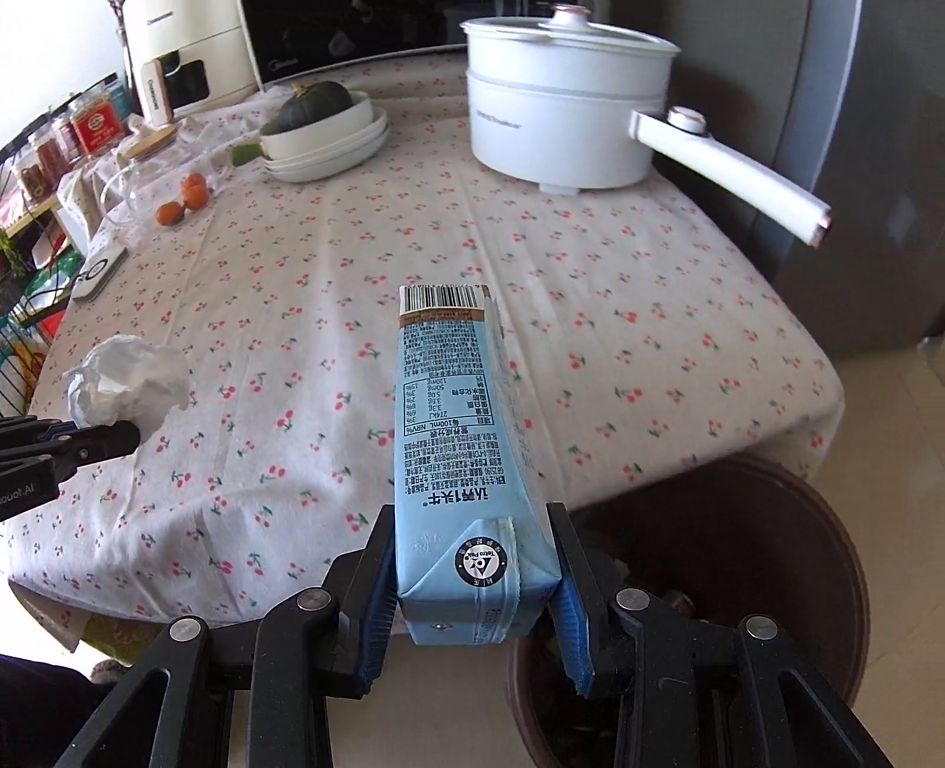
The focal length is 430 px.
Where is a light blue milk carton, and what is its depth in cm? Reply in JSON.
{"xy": [477, 558], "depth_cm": 8.8}
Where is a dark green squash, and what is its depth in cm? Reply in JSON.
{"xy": [323, 100], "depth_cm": 41.0}
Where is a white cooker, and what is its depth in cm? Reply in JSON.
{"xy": [566, 94], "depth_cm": 31.6}
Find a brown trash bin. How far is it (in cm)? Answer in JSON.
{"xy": [736, 534], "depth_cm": 29.5}
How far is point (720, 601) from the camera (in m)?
0.353
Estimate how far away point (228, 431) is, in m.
0.261
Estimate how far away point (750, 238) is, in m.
0.443
